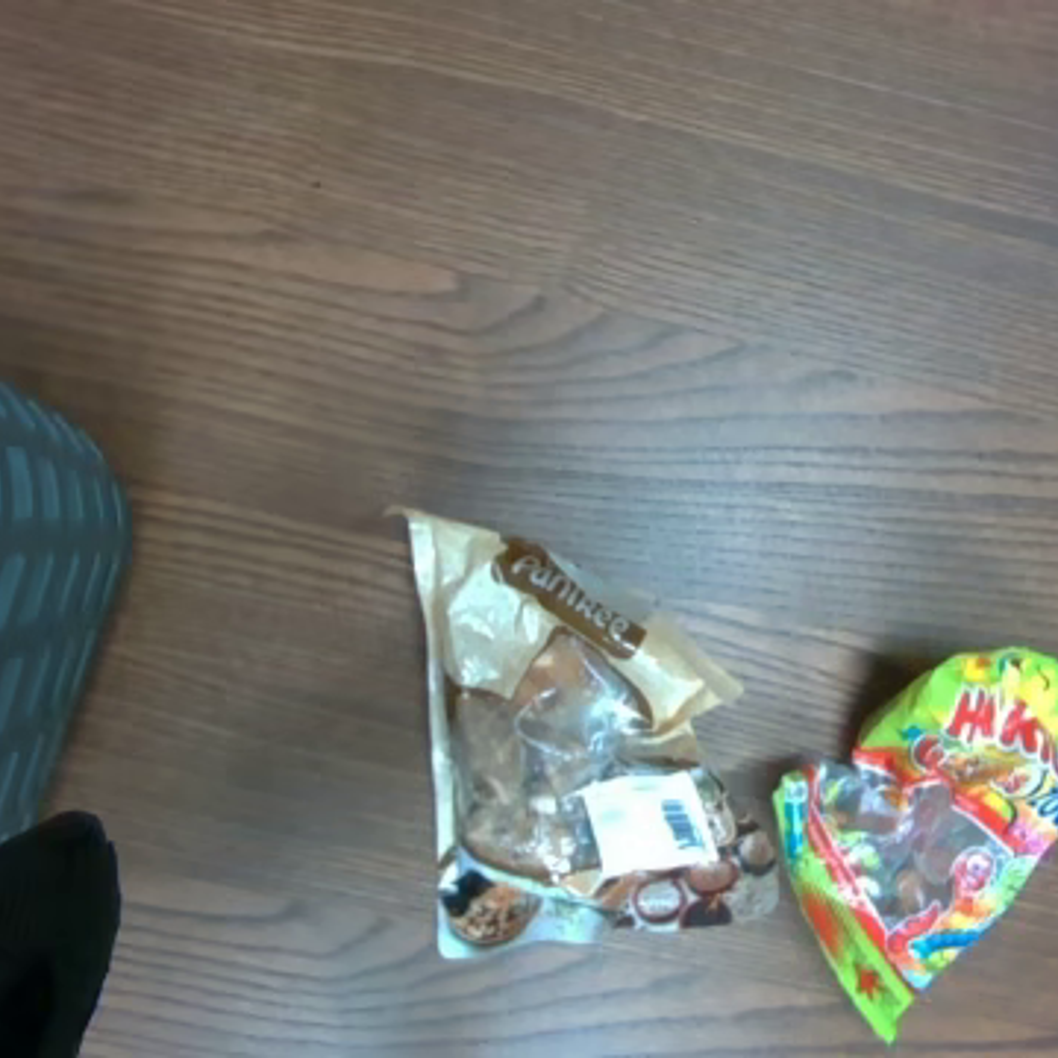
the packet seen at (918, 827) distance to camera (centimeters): 40.1
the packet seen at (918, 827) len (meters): 0.155
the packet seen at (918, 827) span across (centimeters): 9.3
